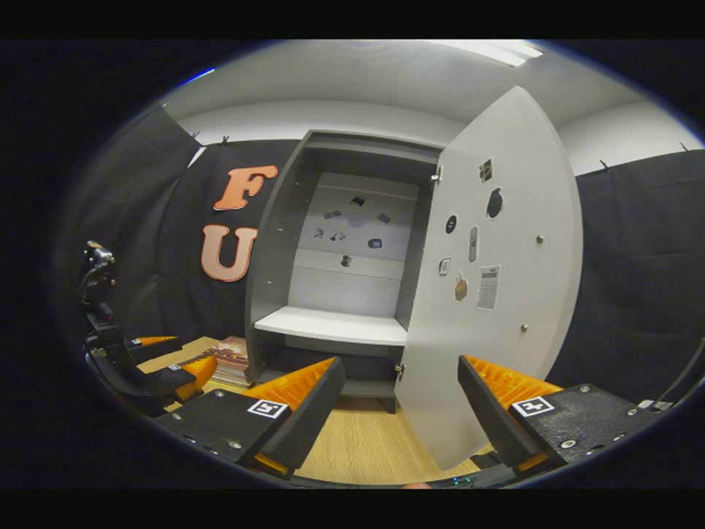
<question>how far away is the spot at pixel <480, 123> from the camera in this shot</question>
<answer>Approx. 32.7 cm.</answer>
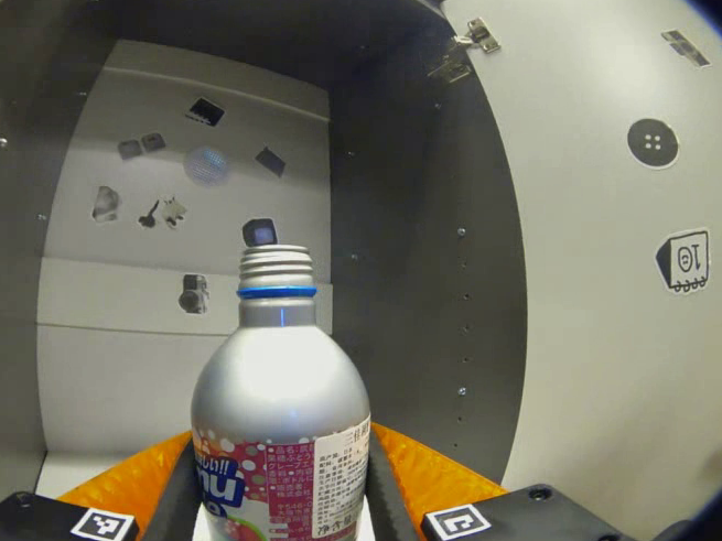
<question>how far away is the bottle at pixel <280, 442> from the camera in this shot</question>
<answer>Approx. 8.7 cm.</answer>
